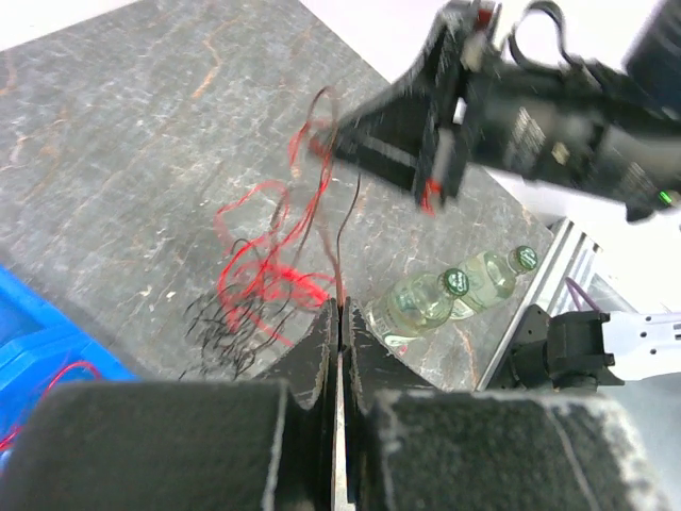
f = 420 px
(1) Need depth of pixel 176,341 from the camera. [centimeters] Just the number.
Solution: 43.3
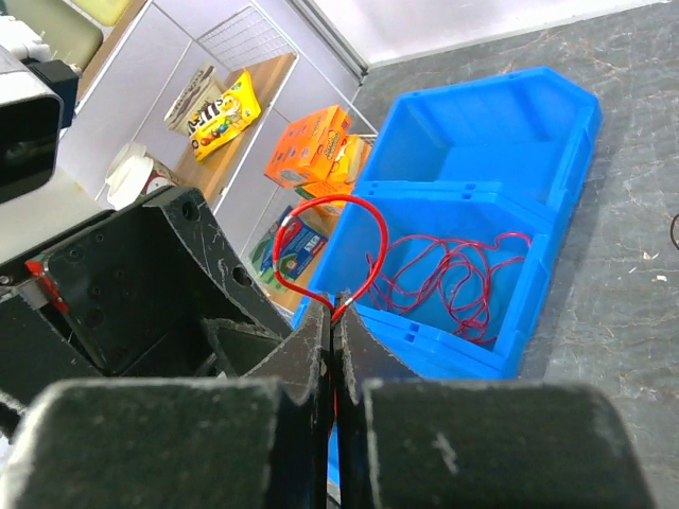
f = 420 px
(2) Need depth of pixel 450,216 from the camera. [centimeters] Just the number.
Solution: 46.3
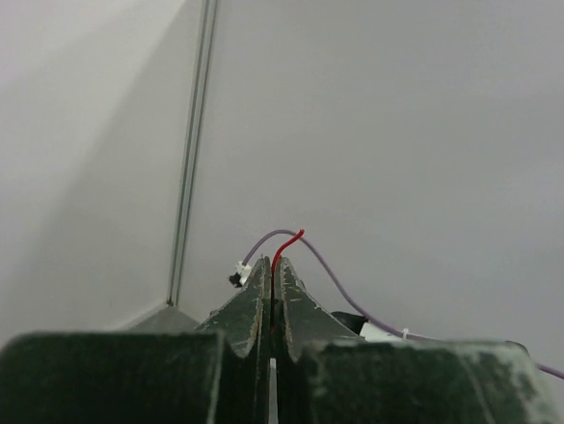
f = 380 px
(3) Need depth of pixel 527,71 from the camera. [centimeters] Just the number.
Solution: 64.0
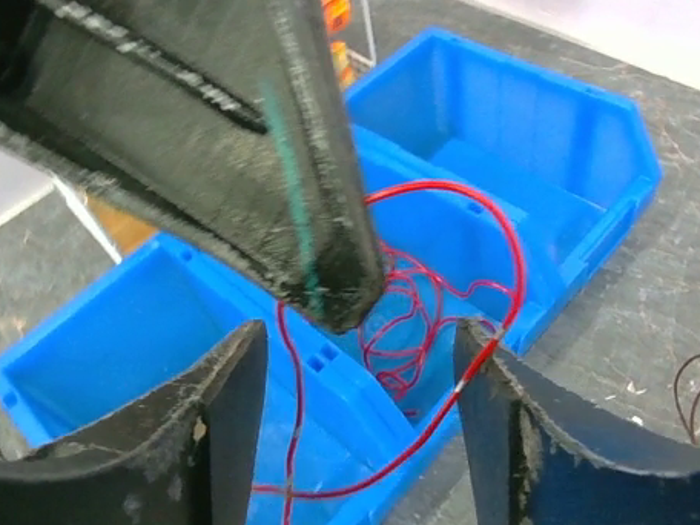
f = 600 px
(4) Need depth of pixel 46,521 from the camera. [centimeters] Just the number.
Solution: 3.2
